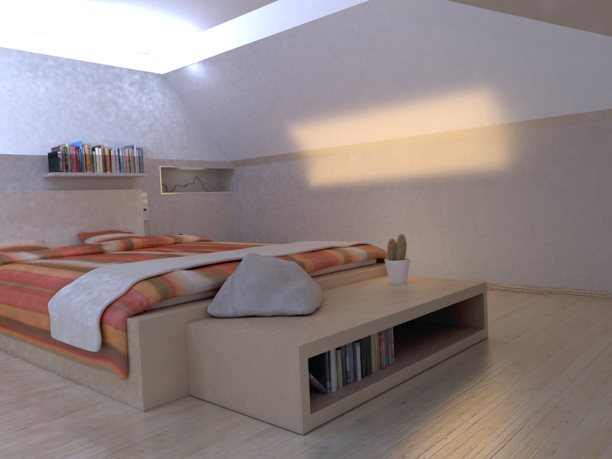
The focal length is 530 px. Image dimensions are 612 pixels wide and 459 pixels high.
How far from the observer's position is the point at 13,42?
4.52m

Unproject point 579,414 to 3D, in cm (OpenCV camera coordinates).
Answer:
(95, 64, 184)

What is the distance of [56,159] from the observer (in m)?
4.60

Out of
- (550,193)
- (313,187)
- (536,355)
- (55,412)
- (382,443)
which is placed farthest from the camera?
(313,187)

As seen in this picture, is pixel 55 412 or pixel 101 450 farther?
pixel 55 412

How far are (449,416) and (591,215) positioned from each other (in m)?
2.54

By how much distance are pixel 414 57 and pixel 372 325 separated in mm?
2601

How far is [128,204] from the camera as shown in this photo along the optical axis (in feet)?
17.0

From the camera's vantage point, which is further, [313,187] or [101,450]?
[313,187]

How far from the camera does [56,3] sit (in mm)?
4026

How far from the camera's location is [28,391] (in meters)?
2.36

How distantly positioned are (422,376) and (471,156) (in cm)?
252

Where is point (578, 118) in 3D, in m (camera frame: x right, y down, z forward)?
(1.93, -0.78, 3.74)

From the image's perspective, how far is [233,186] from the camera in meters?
6.35

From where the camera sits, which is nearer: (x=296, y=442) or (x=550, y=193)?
(x=296, y=442)

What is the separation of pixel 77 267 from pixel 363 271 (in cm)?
158

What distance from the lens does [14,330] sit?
2839 mm

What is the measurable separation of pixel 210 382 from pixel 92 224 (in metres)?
3.30

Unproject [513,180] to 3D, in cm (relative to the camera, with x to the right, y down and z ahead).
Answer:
(161, -38, 412)

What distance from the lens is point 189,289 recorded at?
2312 mm

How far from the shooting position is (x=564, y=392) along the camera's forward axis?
2043 millimetres

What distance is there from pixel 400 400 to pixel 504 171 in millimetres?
2671

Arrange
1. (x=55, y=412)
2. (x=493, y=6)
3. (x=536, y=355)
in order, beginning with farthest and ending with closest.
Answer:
(x=493, y=6), (x=536, y=355), (x=55, y=412)
